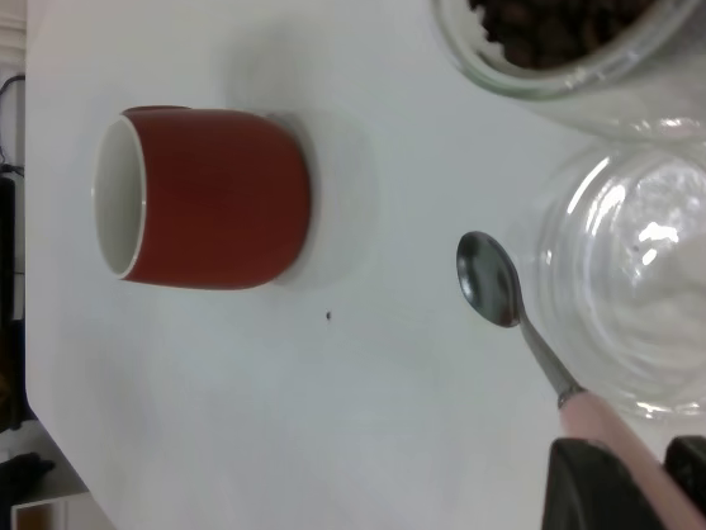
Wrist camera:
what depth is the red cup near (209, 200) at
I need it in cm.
About 35.3 centimeters
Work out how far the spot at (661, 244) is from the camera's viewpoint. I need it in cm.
About 23.1 centimeters
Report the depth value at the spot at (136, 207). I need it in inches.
About 15.3 inches
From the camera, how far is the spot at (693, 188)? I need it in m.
About 0.223 meters
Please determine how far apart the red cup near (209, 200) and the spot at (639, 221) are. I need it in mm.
About 192 millimeters
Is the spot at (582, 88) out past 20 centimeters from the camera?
No
